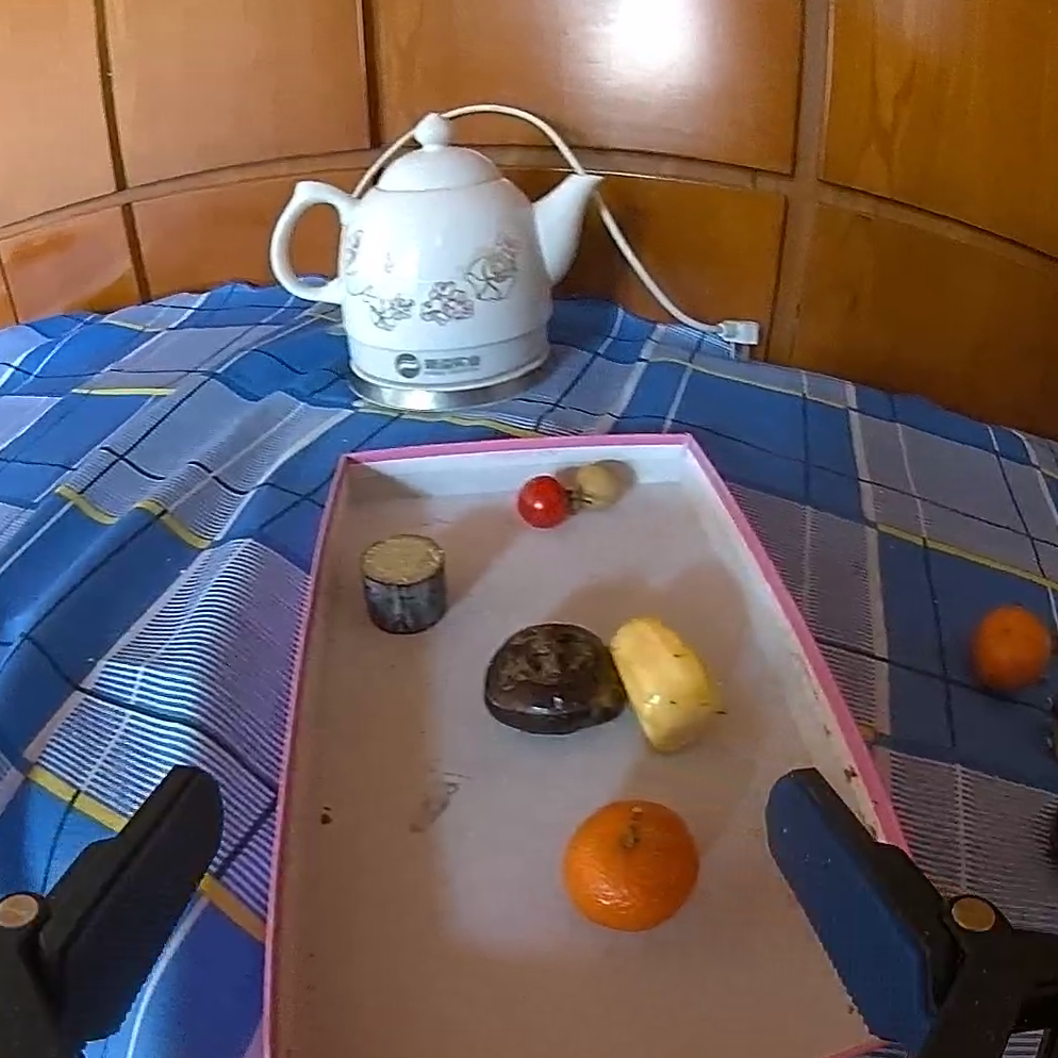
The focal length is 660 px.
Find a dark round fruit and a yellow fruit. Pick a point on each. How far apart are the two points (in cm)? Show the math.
Dark round fruit: pixel (554, 679), depth ≈ 21.9 cm
Yellow fruit: pixel (672, 693), depth ≈ 21.1 cm
Difference in the image plane ≈ 4.0 cm
Depth difference = 21.9 - 21.1 = 0.8 cm
Total distance = √(difference in the image plane² + depth difference²) = √(4.0² + 0.8²) = 4.1 cm
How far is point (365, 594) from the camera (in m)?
0.271
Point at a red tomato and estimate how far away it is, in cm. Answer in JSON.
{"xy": [542, 501], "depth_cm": 30.9}
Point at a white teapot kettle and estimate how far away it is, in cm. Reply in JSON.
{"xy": [447, 261], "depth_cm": 36.8}
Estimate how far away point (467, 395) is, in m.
0.427
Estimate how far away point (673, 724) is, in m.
0.214
